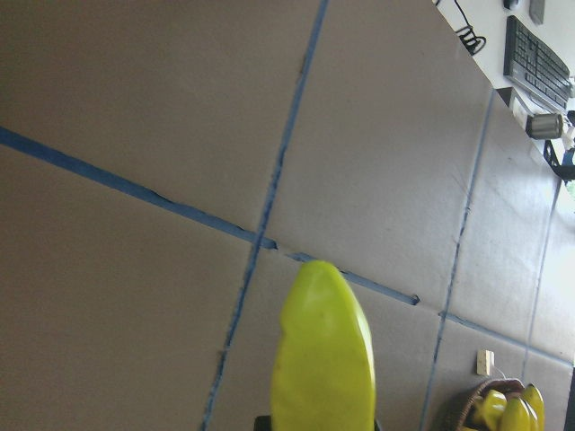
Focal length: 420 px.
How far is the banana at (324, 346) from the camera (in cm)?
12.2
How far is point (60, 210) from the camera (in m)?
0.31
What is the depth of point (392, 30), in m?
0.58
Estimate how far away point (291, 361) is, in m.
0.12
